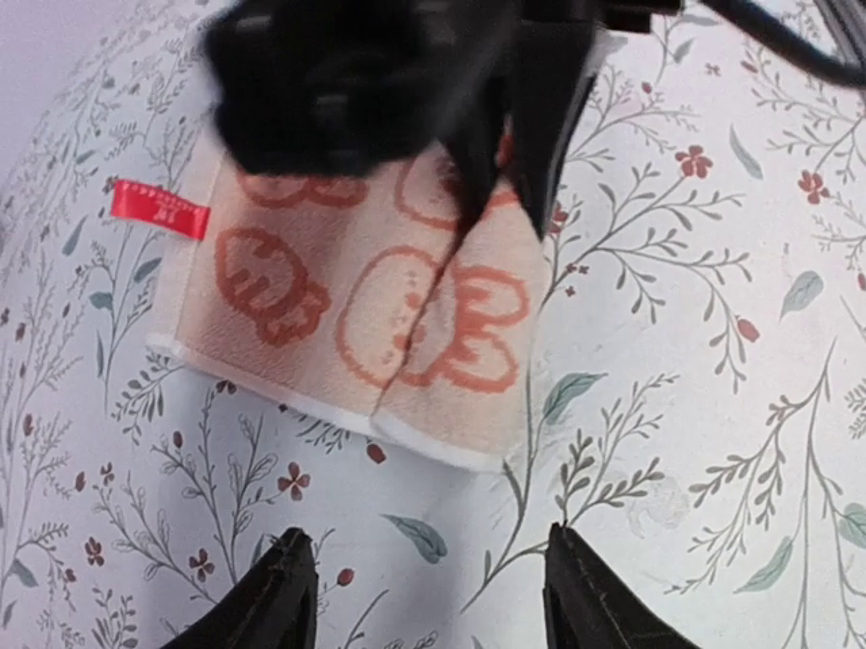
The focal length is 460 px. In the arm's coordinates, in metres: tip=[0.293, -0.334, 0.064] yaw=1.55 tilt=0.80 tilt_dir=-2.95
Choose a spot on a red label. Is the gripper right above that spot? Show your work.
Red label: at (140, 202)
Where the gripper would land: (467, 523)
Offset right in the image ≈ -0.113 m
Offset up in the image ≈ 0.110 m
Image right, in the arm's axes = (cos(yaw), sin(yaw)) = (cos(1.55), sin(1.55)) = (0.021, 1.000)
Image up, in the arm's axes = (-sin(yaw), cos(yaw)) = (-1.000, 0.021)
Move = offset right × image right + offset up × image up = -0.113 × (0.021, 1.000) + 0.110 × (-1.000, 0.021) = (-0.112, -0.111) m
Target = tip + move = (0.293, -0.334) + (-0.112, -0.111) = (0.181, -0.445) m
Distance to move = √((-0.112)² + (-0.111)²) = 0.158 m
Lined up (within 0.02 m)? 0.158 ≥ 0.02, so no
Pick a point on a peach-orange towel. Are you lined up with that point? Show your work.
Peach-orange towel: at (338, 298)
Where the gripper would land: (467, 523)
Offset right in the image ≈ -0.044 m
Offset up in the image ≈ 0.080 m
Image right, in the arm's axes = (cos(yaw), sin(yaw)) = (cos(1.55), sin(1.55)) = (0.021, 1.000)
Image up, in the arm's axes = (-sin(yaw), cos(yaw)) = (-1.000, 0.021)
Move = offset right × image right + offset up × image up = -0.044 × (0.021, 1.000) + 0.080 × (-1.000, 0.021) = (-0.081, -0.042) m
Target = tip + move = (0.293, -0.334) + (-0.081, -0.042) = (0.212, -0.376) m
Distance to move = √((-0.081)² + (-0.042)²) = 0.091 m
Lined up (within 0.02 m)? 0.091 ≥ 0.02, so no
